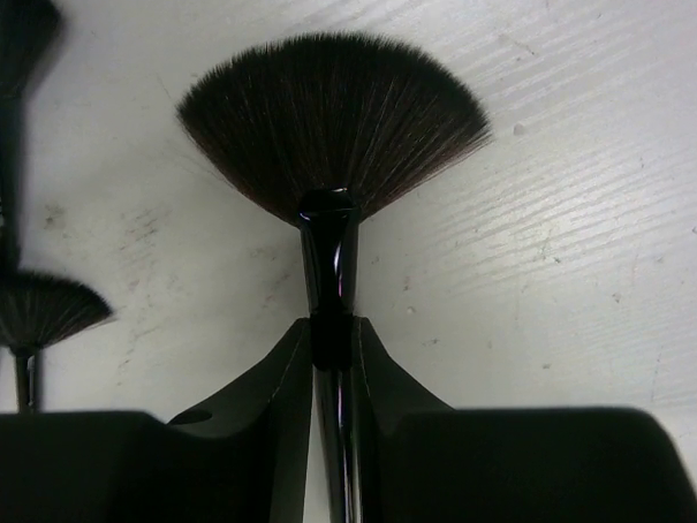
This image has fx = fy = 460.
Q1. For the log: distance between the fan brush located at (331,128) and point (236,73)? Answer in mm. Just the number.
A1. 30

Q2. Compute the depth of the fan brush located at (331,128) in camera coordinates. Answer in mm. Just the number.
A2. 124

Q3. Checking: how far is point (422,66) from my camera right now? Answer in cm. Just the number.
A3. 12

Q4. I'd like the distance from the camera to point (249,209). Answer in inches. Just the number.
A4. 6

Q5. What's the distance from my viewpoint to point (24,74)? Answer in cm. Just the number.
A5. 13

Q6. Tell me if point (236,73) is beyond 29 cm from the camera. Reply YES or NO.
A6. NO

